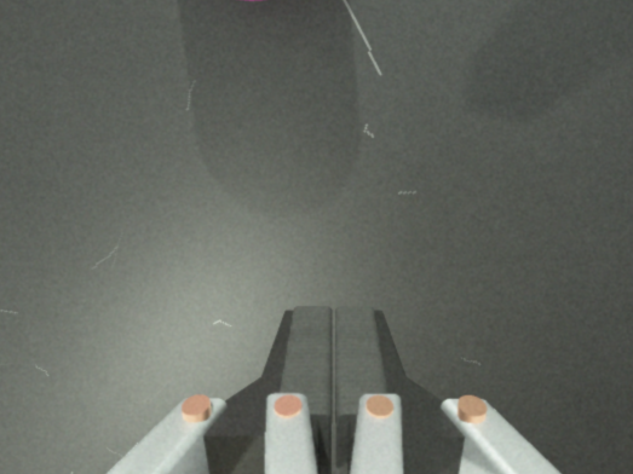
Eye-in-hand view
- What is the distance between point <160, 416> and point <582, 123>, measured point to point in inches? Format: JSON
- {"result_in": 9.1}
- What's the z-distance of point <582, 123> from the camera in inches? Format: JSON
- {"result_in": 4.9}
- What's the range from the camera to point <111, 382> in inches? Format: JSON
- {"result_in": 8.5}
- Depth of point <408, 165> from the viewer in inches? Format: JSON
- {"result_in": 5.5}
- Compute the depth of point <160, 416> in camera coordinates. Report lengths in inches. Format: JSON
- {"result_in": 8.6}
